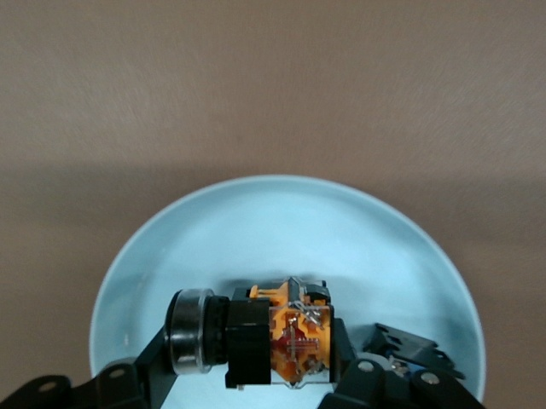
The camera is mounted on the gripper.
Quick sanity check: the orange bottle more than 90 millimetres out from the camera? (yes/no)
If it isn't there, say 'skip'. skip
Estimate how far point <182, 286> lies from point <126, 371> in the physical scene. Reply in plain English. Roughly 60 millimetres in a straight line.
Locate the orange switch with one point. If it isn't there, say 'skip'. <273, 336>
